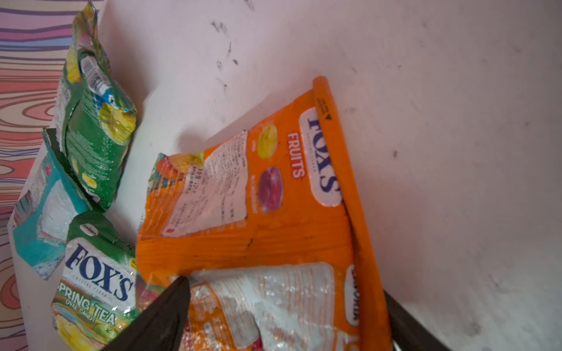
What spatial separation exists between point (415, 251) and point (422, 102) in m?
0.064

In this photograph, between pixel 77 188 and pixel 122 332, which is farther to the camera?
pixel 77 188

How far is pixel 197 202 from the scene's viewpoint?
110 millimetres

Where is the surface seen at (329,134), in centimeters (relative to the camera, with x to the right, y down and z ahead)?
(2.4, -1.6, 8.3)

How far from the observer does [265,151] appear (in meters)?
0.098

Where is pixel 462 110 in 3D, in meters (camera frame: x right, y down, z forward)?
(0.080, -0.025, 0.082)

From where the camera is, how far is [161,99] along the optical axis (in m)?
0.180

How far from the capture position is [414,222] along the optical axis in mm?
92

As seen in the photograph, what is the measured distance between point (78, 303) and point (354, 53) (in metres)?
0.302

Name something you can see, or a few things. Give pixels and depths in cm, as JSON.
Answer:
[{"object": "orange packet", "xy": [274, 195], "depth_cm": 8.8}]

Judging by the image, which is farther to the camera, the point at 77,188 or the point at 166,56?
the point at 77,188

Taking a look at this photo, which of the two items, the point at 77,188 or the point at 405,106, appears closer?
the point at 405,106

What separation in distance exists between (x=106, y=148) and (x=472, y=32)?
25.8 cm

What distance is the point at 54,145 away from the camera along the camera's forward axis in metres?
0.241

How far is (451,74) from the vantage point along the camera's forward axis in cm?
8.3

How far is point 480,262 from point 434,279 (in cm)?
1.8

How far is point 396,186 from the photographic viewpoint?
9.5cm

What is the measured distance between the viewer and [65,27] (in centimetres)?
26.5
